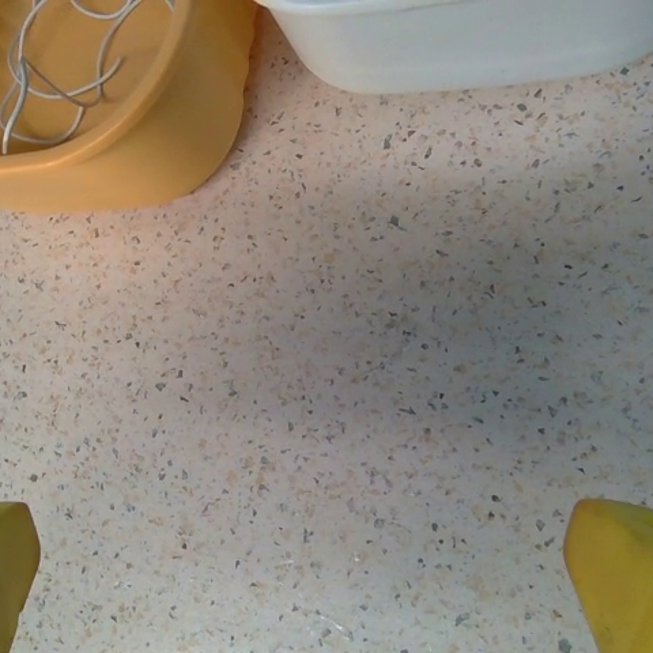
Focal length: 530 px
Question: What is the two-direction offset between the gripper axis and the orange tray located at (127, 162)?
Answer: Left 5.6 centimetres / up 4.5 centimetres.

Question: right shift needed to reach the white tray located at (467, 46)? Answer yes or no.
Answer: Yes.

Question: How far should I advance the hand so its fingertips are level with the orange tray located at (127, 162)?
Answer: 11.4 centimetres.

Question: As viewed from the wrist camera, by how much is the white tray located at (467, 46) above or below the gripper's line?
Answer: Up 7.9 centimetres.

